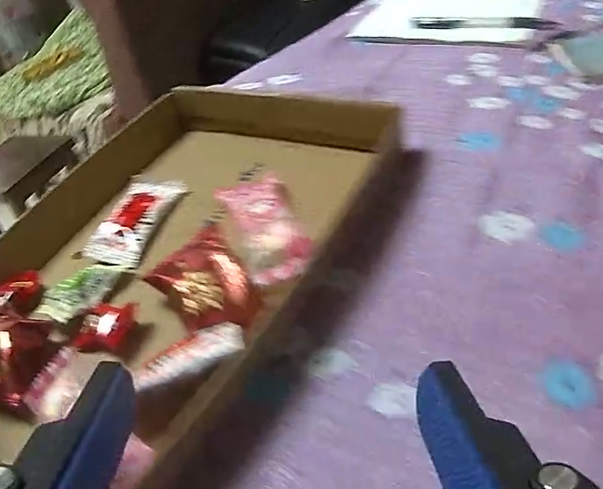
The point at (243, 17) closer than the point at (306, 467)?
no
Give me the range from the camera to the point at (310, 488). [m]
Close to 0.197 metres.
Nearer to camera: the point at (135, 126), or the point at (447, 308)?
the point at (447, 308)
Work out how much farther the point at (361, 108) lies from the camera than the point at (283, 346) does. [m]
I'd say 0.088 metres.
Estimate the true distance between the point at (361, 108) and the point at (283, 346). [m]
The distance is about 0.170 metres.
